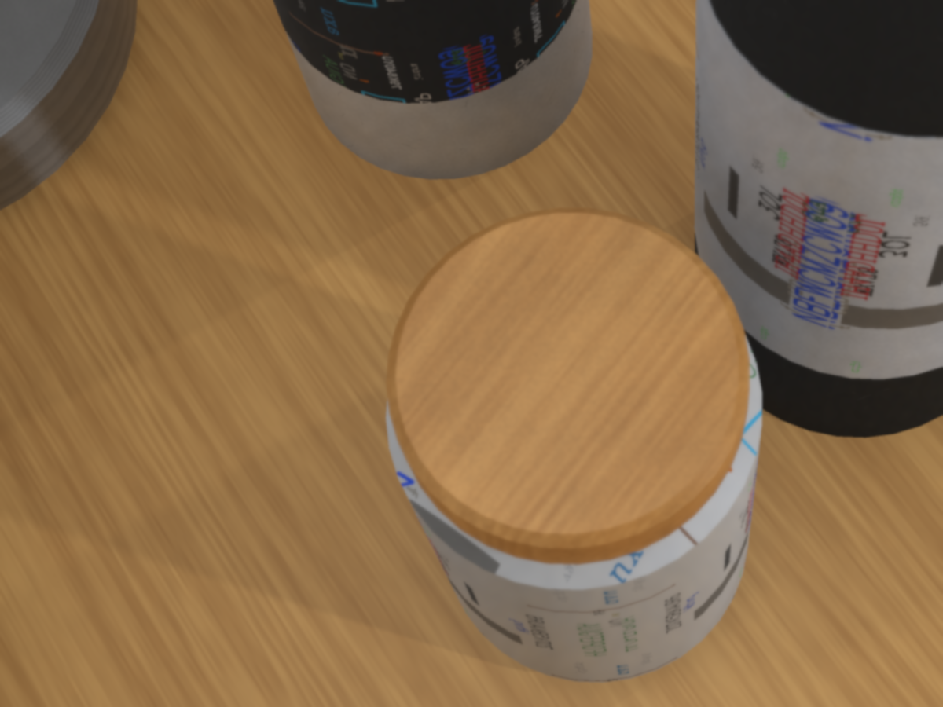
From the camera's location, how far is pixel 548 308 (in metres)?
0.33

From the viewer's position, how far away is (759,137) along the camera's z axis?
1.036 feet

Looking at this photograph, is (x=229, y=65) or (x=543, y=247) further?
(x=229, y=65)

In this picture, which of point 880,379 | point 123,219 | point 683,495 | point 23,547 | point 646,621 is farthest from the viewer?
point 123,219

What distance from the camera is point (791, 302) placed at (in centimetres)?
36.7

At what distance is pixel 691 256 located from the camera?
32.8 cm

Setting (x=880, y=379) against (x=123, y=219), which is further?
(x=123, y=219)

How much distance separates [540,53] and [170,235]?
109mm

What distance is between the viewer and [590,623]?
13.92 inches

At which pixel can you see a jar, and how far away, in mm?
[578, 439], 318 mm

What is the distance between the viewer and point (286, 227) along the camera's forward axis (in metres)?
0.47

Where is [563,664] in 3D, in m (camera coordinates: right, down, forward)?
(0.020, 0.067, 0.394)

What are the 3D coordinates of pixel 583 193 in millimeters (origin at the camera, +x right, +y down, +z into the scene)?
(28, -40, 460)

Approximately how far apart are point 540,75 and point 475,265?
118 mm

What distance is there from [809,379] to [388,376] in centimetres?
11.5

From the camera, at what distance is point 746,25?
0.29m

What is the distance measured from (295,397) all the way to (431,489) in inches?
5.31

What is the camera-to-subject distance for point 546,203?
0.46 meters
